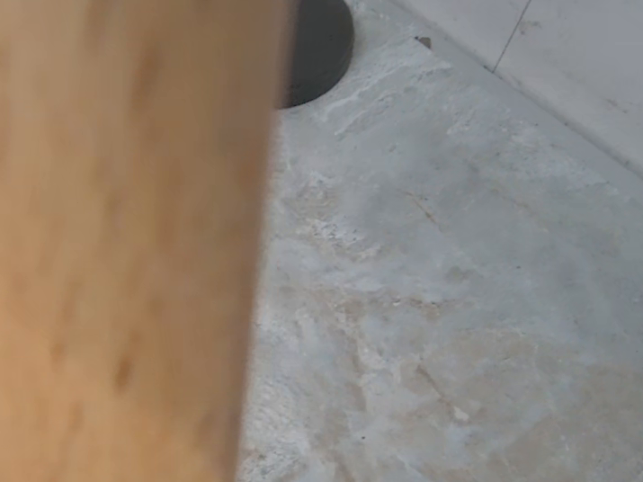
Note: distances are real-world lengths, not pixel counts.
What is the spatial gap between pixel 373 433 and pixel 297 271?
0.330 feet

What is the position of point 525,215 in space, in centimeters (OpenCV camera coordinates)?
(11.3, -0.9, 42.5)

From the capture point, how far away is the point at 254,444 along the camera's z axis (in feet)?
1.006

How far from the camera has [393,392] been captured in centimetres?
33.9

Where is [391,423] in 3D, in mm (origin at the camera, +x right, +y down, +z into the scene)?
(35, 88, 328)

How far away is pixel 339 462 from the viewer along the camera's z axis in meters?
0.310

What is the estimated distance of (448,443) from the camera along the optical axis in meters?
0.328

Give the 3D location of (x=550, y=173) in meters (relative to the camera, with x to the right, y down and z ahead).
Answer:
(0.131, -0.032, 0.448)

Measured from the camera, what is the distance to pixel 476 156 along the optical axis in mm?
448

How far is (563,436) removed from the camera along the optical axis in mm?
342

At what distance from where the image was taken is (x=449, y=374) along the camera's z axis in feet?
1.153

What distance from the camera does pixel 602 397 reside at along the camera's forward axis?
360mm

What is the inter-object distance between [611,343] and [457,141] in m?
0.148

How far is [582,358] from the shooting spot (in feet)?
1.220
